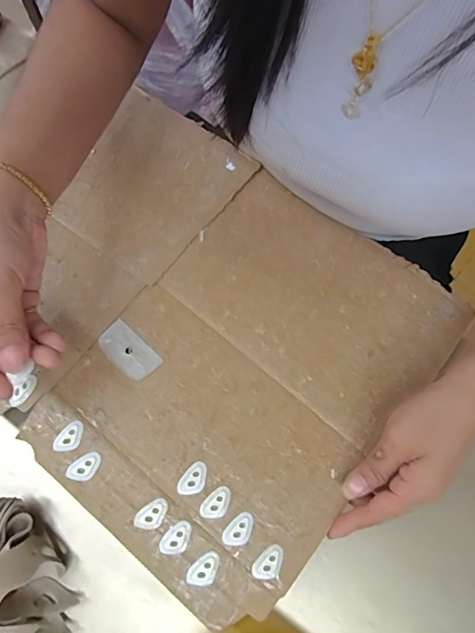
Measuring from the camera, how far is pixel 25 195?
0.284 metres

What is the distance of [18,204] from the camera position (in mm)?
279

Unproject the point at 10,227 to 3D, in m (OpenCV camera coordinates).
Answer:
(-0.143, -0.056, 0.269)

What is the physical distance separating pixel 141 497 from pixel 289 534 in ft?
0.363

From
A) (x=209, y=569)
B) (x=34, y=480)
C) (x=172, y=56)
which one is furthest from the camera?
(x=172, y=56)

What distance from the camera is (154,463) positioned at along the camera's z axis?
319mm

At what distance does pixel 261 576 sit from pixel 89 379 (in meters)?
0.192

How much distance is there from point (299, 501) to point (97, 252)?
0.264 metres

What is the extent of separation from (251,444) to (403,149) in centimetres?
22.7

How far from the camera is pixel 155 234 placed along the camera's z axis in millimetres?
382

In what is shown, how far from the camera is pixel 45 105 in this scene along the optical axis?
1.011 ft

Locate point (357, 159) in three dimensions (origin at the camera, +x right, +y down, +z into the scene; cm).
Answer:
(7.2, -9.5, 25.6)

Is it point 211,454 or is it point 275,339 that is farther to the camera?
point 275,339

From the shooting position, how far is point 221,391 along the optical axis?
340 millimetres

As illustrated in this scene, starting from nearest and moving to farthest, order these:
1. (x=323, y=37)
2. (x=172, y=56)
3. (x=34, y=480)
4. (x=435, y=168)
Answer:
(x=323, y=37), (x=435, y=168), (x=34, y=480), (x=172, y=56)

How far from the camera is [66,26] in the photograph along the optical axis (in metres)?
0.327

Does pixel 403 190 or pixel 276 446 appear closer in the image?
pixel 403 190

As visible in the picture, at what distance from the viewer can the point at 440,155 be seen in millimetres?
235

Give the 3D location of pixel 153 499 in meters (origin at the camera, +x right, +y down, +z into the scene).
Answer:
(-0.061, 0.133, 0.311)

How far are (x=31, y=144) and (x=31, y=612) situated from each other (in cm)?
33.0

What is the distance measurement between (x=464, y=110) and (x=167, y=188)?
0.262 m

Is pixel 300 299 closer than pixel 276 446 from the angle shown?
No

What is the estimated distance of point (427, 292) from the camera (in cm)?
37.9
